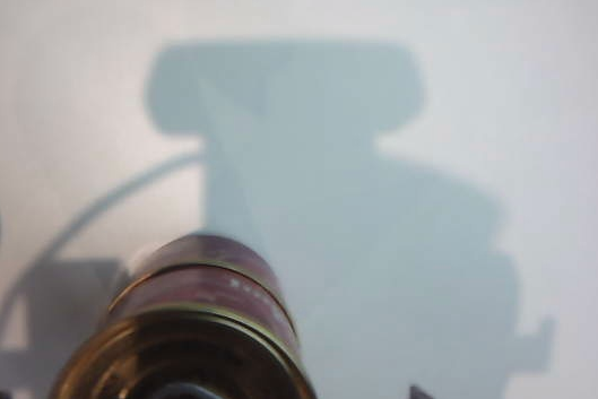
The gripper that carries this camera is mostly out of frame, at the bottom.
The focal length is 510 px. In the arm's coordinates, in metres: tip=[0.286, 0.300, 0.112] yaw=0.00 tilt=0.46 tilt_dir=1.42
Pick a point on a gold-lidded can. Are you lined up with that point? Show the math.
Gold-lidded can: at (190, 380)
Where the gripper would land: (211, 383)
Offset right in the image ≈ -0.004 m
Offset up in the image ≈ 0.000 m
Image right, in the arm's axes = (cos(yaw), sin(yaw)) = (cos(0.00), sin(0.00)) = (1.000, 0.000)
Image up, in the arm's axes = (-sin(yaw), cos(yaw)) = (0.000, 1.000)
Move = offset right · image right + offset up · image up = -0.004 · (1.000, 0.000) + 0.000 · (0.000, 1.000) = (-0.004, 0.000) m
Goal = tip + move = (0.286, 0.300) + (-0.004, 0.000) = (0.282, 0.300) m
Distance to move = √((-0.004)² + 0.000²) = 0.004 m
Lined up (within 0.02 m)? 0.004 < 0.02, so yes
